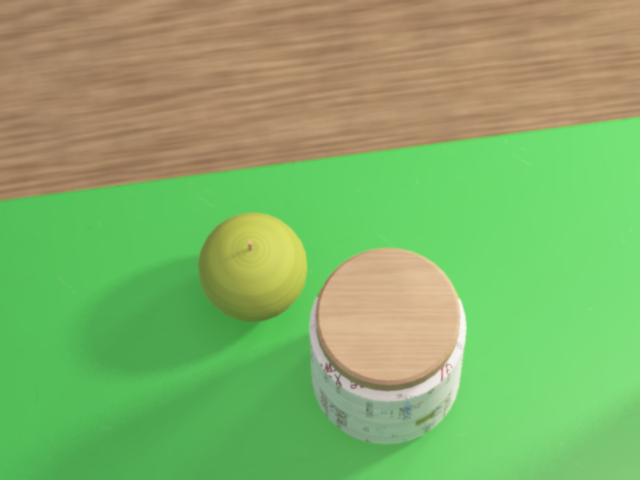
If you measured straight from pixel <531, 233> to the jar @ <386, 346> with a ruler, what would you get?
Roughly 0.18 m.
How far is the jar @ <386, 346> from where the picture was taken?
Roughly 1.32 m.
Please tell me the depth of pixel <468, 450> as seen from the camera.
Roughly 1.41 m.
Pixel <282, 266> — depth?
Roughly 1.39 m.
